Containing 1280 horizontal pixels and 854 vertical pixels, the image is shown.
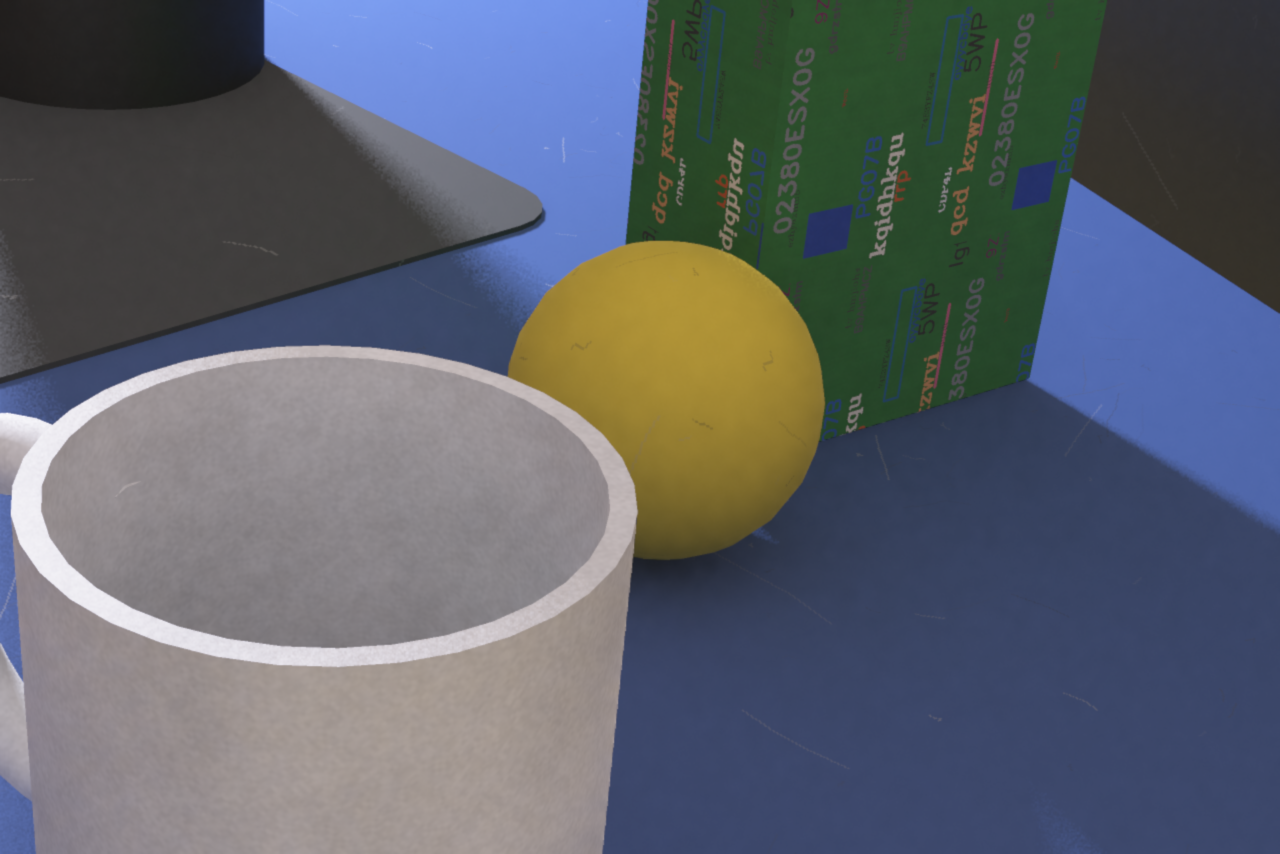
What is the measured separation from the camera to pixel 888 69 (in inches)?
14.62

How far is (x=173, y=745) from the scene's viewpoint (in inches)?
7.75

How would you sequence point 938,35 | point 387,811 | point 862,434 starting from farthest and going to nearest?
point 862,434, point 938,35, point 387,811

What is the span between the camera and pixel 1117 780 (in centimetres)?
32.0

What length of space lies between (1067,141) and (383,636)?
0.209 m

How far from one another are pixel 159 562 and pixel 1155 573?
0.663 ft

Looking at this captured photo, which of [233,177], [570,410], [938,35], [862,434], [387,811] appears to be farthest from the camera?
[233,177]

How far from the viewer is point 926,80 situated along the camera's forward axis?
1.243 feet

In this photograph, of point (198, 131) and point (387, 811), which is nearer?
point (387, 811)

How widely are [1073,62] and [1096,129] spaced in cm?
24.4

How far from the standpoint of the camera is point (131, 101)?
532 mm

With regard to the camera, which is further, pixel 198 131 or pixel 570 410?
pixel 198 131

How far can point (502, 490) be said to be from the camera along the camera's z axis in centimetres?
24.8

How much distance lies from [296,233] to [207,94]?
0.302 ft

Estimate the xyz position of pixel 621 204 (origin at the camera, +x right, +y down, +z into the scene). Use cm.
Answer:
(-0.5, -5.6, 50.9)

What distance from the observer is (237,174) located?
1.642 ft

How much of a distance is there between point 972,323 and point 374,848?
247mm

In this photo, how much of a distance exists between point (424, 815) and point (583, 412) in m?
0.138

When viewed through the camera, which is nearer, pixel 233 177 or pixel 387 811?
pixel 387 811

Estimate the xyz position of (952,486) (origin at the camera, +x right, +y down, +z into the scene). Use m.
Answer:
(0.062, 0.012, 0.398)

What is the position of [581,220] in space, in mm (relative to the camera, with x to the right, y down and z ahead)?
(-15, -51, 498)

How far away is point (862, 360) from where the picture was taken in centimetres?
40.4

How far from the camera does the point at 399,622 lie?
264mm
